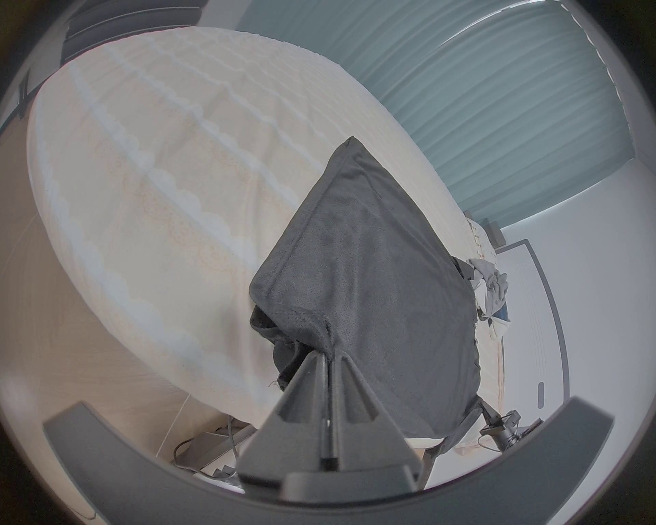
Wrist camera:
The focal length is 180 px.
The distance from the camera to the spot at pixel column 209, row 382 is 8.4 cm.
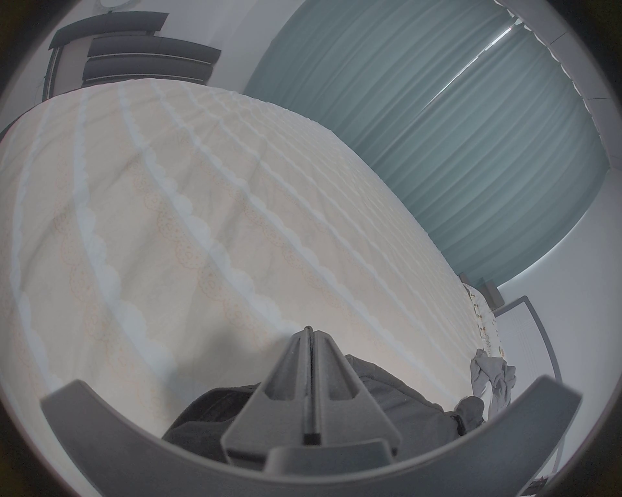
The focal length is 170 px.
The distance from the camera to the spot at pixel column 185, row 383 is 6.5 cm.
